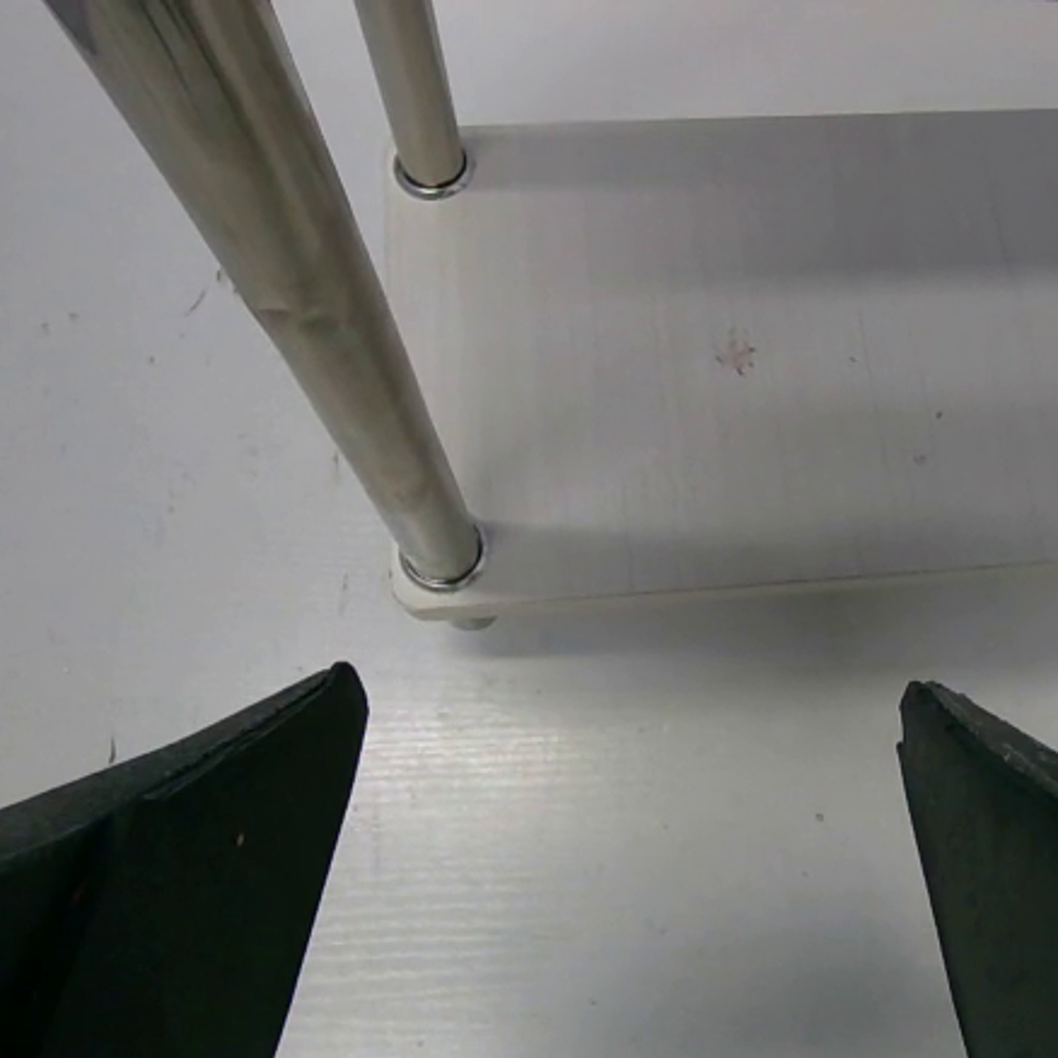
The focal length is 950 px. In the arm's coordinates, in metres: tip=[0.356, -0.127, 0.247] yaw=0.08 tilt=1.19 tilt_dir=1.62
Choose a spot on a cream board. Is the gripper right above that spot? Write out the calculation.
Cream board: at (800, 349)
Where the gripper would land: (600, 812)
Gap right in the image ≈ 0.067 m
Gap up in the image ≈ 0.166 m
Image right, in the arm's axes = (cos(yaw), sin(yaw)) = (cos(0.08), sin(0.08)) = (0.997, 0.080)
Image up, in the arm's axes = (-sin(yaw), cos(yaw)) = (-0.080, 0.997)
Move = gap right * image right + gap up * image up = 0.067 * (0.997, 0.080) + 0.166 * (-0.080, 0.997) = (0.054, 0.171) m
Target = tip + move = (0.356, -0.127) + (0.054, 0.171) = (0.410, 0.044) m
Distance to move = sqrt(0.054^2 + 0.171^2) = 0.179 m
Lined up (within 0.02 m)? 0.179 >= 0.02, so no
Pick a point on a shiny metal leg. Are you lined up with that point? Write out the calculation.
Shiny metal leg: at (414, 95)
Where the gripper would land: (600, 812)
Gap right in the image ≈ -0.074 m
Gap up in the image ≈ 0.228 m
Image right, in the arm's axes = (cos(yaw), sin(yaw)) = (cos(0.08), sin(0.08)) = (0.997, 0.080)
Image up, in the arm's axes = (-sin(yaw), cos(yaw)) = (-0.080, 0.997)
Move = gap right * image right + gap up * image up = -0.074 * (0.997, 0.080) + 0.228 * (-0.080, 0.997) = (-0.092, 0.221) m
Target = tip + move = (0.356, -0.127) + (-0.092, 0.221) = (0.264, 0.094) m
Distance to move = sqrt((-0.092)^2 + 0.221^2) = 0.239 m
Lined up (within 0.02 m)? 0.239 >= 0.02, so no
